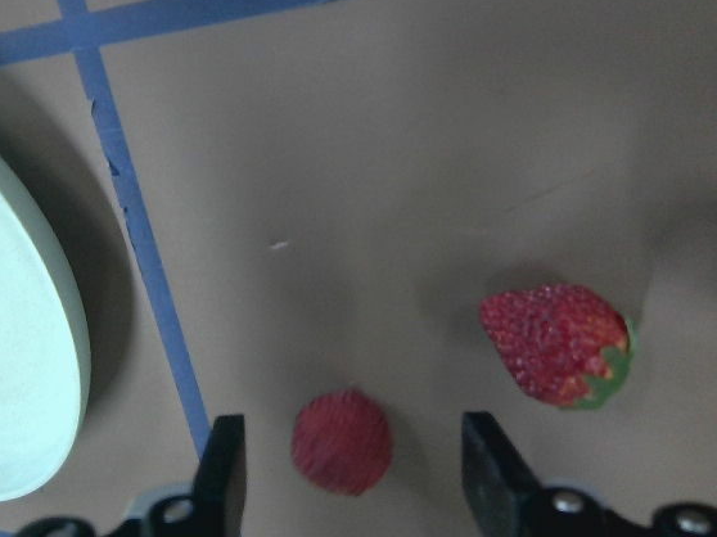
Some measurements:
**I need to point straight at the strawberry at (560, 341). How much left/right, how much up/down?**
4.9 cm right and 3.3 cm up.

